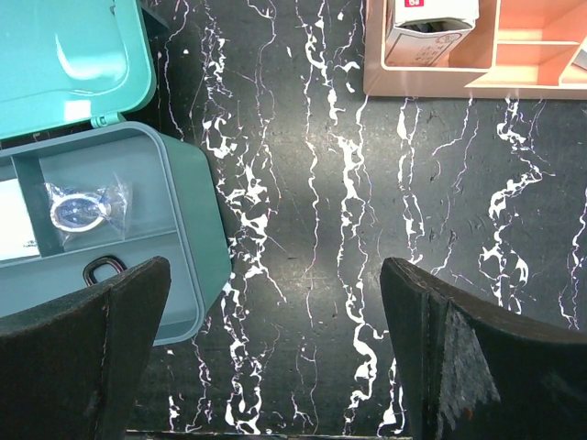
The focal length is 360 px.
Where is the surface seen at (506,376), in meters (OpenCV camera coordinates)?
(0.039, 0.028, 0.066)

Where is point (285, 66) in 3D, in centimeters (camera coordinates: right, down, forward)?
(-0.8, -15.5, 35.5)

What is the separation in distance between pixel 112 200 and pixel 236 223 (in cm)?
13.6

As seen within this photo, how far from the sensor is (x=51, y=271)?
0.279m

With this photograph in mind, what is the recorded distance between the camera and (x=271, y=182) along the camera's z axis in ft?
1.212

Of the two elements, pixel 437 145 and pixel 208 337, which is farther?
pixel 208 337

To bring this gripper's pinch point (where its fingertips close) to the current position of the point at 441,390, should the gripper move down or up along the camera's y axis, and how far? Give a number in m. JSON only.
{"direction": "down", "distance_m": 0.027}

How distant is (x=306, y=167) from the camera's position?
0.366 metres

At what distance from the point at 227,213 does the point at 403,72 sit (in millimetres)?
211

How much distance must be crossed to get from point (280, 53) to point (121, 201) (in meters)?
0.210

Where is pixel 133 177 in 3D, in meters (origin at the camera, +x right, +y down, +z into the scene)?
(-0.119, -0.034, 0.265)

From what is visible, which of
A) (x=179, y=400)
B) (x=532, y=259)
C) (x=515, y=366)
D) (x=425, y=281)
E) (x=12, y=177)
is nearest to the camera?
(x=515, y=366)

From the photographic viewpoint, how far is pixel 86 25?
281 millimetres

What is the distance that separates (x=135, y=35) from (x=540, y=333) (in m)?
0.294

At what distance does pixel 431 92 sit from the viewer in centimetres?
33.4

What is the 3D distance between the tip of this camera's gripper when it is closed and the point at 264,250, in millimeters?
230

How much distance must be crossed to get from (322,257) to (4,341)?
32.6cm

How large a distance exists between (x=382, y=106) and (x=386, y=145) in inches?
1.50

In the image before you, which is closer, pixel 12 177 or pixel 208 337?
pixel 12 177

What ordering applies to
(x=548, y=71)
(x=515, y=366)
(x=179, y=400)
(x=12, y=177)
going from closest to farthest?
1. (x=515, y=366)
2. (x=12, y=177)
3. (x=548, y=71)
4. (x=179, y=400)

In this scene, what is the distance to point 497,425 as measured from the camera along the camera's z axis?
0.073 meters

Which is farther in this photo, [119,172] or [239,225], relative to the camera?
[239,225]

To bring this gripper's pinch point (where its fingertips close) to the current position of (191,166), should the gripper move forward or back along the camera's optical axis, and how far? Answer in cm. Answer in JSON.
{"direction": "forward", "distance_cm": 14.6}

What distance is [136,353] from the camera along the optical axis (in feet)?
0.376

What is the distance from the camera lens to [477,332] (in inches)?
2.98

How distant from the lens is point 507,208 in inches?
14.37

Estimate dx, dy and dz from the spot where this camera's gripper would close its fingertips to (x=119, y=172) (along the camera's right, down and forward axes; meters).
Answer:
(-0.121, -0.054, 0.117)
